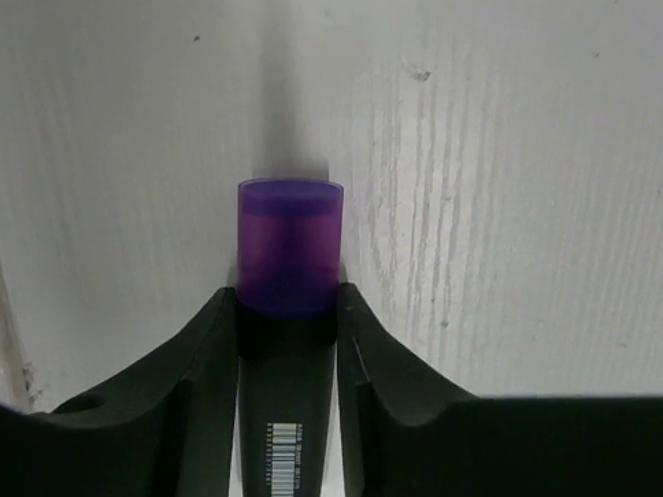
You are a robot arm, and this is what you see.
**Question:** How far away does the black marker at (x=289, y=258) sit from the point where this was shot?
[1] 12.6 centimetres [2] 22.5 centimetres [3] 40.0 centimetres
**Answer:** 1

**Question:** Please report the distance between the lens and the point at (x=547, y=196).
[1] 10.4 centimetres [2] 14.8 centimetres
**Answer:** 2

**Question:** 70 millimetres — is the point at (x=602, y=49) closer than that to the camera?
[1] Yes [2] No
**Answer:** 2

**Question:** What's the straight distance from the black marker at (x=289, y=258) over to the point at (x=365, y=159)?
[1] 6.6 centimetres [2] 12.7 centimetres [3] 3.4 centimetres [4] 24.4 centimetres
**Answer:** 3

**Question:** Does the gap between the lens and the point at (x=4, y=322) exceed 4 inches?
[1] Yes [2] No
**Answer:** 1

